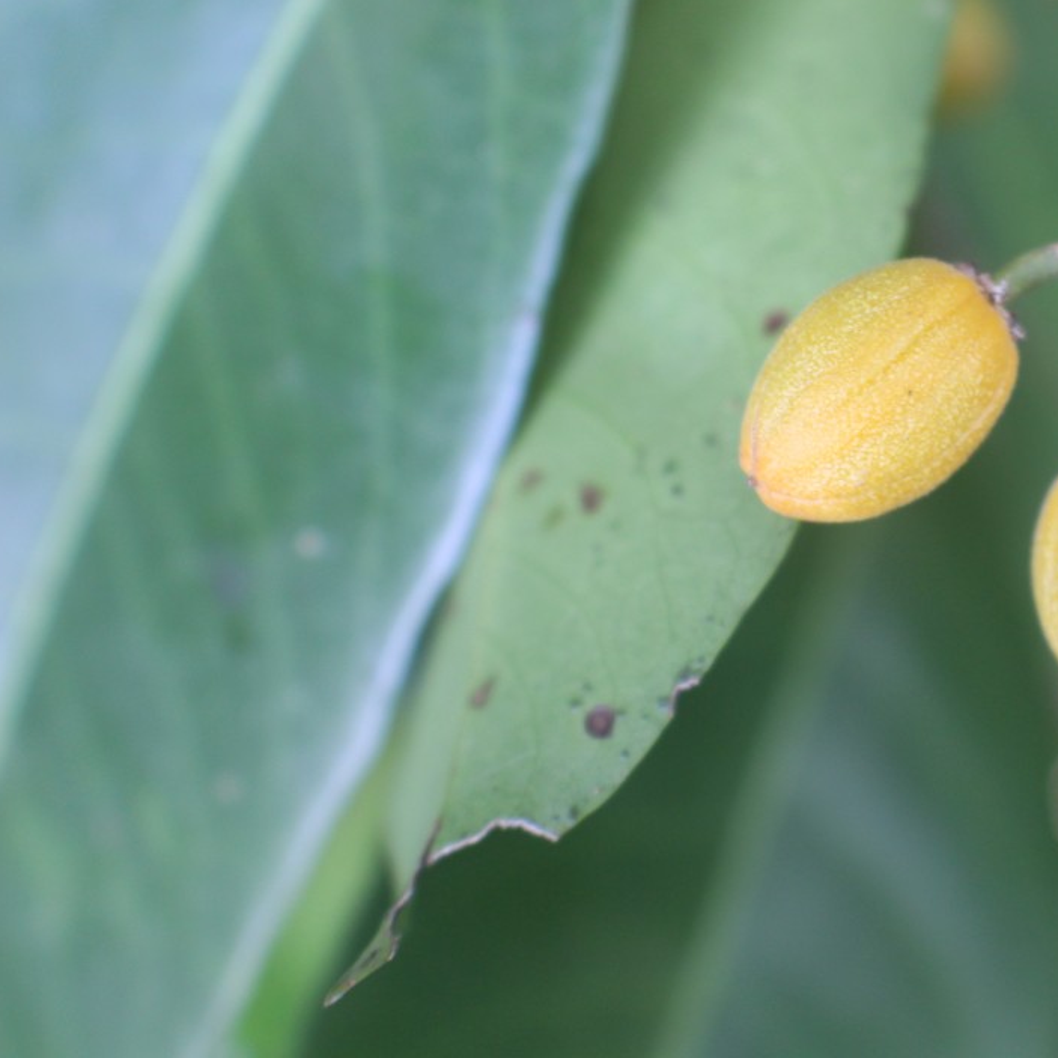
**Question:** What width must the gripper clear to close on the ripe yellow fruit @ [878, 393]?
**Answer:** 0.6 in.

